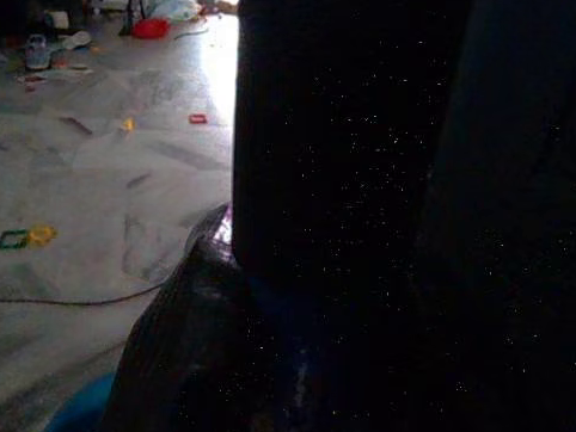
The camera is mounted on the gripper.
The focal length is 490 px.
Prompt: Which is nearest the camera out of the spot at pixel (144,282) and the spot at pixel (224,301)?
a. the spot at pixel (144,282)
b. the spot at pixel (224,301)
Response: b

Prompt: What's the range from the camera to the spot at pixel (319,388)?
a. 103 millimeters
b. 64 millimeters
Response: b

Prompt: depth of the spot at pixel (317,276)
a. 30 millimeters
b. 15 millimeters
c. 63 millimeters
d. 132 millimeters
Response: c

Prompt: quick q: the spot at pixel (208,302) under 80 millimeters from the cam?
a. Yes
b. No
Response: a

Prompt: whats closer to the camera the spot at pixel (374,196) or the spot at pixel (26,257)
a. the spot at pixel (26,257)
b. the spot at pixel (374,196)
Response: b

